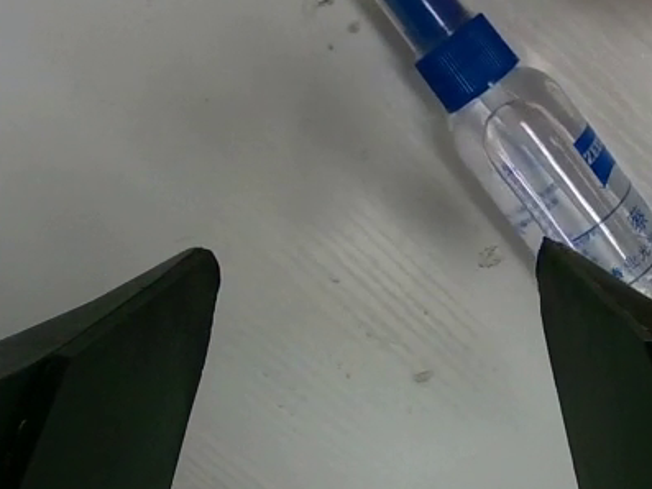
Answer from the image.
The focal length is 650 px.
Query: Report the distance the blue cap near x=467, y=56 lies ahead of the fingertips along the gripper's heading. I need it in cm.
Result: 4.5cm.
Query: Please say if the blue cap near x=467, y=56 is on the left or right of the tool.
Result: Right.
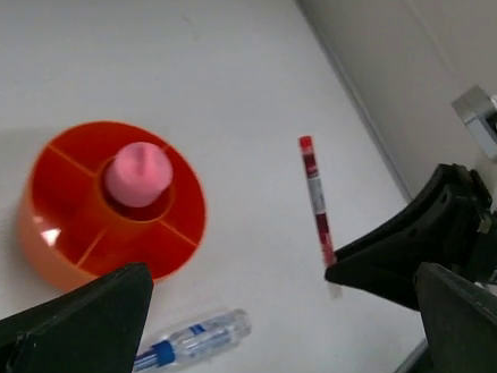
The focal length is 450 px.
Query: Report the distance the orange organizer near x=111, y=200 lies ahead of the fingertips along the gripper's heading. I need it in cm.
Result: 14.7cm.
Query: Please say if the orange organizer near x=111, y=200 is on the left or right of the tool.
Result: Left.
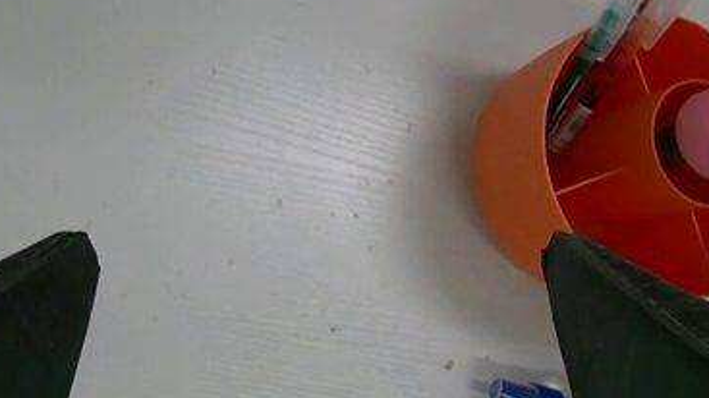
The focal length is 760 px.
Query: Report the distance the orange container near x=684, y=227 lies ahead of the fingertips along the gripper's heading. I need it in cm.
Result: 13.3cm.
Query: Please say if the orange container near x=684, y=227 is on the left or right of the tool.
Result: Right.
